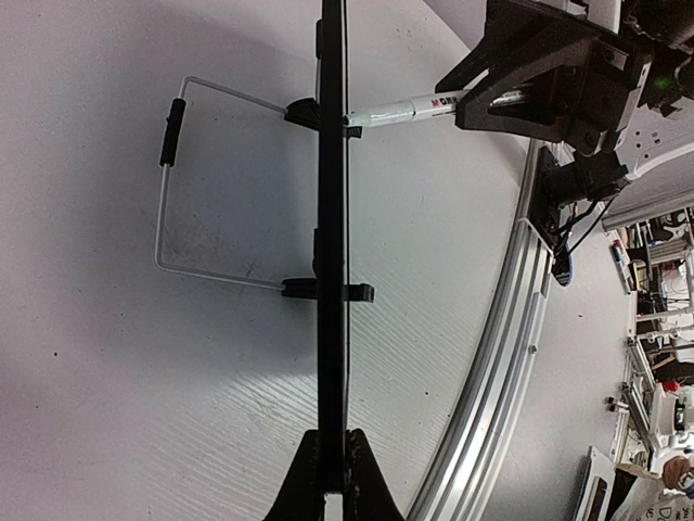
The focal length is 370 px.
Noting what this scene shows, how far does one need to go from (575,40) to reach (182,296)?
277 millimetres

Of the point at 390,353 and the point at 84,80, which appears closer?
the point at 84,80

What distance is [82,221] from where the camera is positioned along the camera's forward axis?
0.688ft

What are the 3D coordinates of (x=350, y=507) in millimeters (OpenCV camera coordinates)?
(3, 49, 60)

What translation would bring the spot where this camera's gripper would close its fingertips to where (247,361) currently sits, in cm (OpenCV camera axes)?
(-6.4, 2.5, 15.7)

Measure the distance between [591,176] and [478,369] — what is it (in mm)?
335

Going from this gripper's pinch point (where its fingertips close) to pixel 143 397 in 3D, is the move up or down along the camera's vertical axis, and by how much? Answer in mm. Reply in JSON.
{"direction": "down", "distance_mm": 42}

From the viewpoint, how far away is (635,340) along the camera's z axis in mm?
672

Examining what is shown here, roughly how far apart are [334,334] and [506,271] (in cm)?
43.0

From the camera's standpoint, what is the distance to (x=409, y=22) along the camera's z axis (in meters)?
0.479

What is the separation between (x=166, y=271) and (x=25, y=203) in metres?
0.116

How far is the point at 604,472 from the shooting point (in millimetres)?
489

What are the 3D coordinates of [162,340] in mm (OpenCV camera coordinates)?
(-117, 58, 223)

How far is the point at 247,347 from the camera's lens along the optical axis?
254 millimetres

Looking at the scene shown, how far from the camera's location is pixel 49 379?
17.6cm

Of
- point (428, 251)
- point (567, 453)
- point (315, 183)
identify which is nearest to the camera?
point (315, 183)

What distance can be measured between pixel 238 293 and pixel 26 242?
0.518 ft

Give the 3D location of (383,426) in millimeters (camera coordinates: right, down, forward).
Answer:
(40, 150, 297)

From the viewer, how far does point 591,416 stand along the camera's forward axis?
50.8cm

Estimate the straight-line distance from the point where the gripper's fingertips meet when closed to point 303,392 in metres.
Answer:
0.183

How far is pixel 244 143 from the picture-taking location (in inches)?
11.39

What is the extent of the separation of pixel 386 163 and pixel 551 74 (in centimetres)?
22.3

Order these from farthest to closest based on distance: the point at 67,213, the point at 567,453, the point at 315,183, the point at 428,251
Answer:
the point at 567,453 → the point at 428,251 → the point at 315,183 → the point at 67,213

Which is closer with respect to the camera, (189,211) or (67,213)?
(67,213)

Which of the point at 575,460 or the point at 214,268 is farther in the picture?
the point at 575,460

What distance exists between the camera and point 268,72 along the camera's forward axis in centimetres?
31.9

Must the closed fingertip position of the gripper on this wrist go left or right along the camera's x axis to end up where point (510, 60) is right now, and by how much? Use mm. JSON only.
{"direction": "right", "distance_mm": 79}
